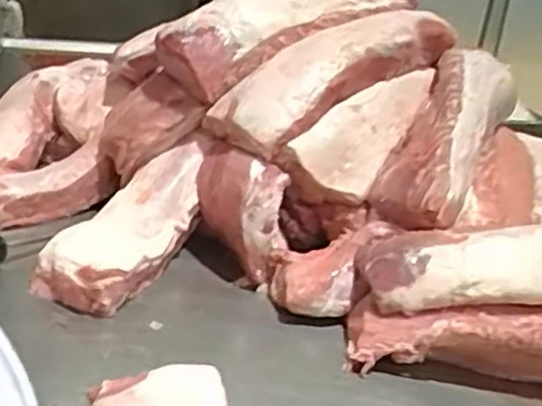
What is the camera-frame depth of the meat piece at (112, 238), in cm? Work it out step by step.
Opposite edges: (29, 291), (214, 141)
Physical size across the view ≈ 33.5 cm
Apparent size = √((214 − 29)² + (291 − 141)²) = 238 px
Focal length ≈ 740 px
Depth = focal length × physical size ÷ apparent size = 740 × 33.5 ÷ 238 = 104.2 cm
